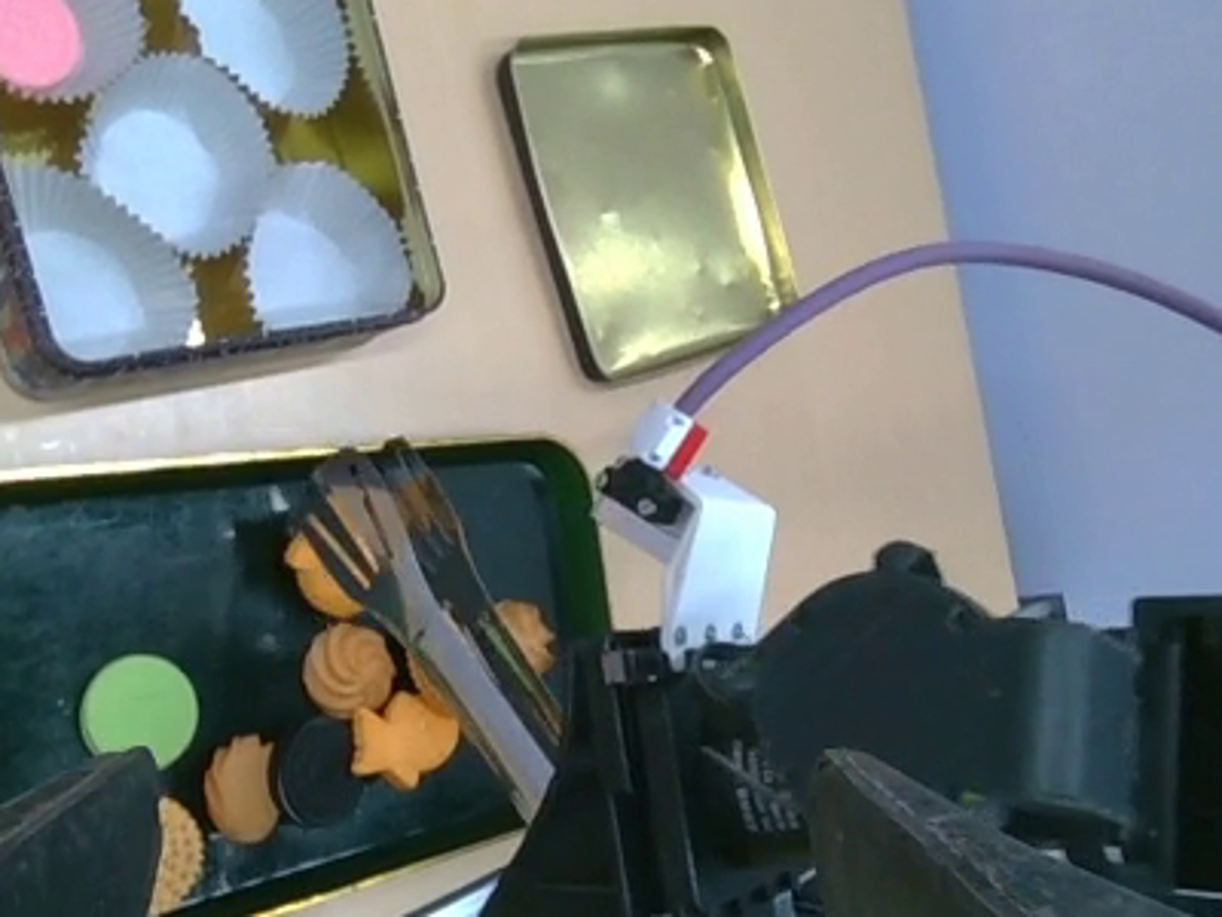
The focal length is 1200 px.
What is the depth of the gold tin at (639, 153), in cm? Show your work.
Physical size ≈ 17.4 cm
Edge pixels: (604, 33), (697, 353)
Size in the image = sqrt((697 - 604)^2 + (353 - 33)^2) = 333 px
Distance = focal length * physical size / size in the image = 1200 * 17.4 / 333 = 62.7 cm
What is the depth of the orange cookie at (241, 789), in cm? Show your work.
Physical size ≈ 4.0 cm
Edge pixels: (241, 738), (241, 842)
Size in the image = 842 - 738 = 104 px
Distance = focal length * physical size / size in the image = 1200 * 4.0 / 104 = 46.2 cm
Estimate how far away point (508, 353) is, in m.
0.585
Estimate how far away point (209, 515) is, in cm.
48.2
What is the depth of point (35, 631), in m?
0.437
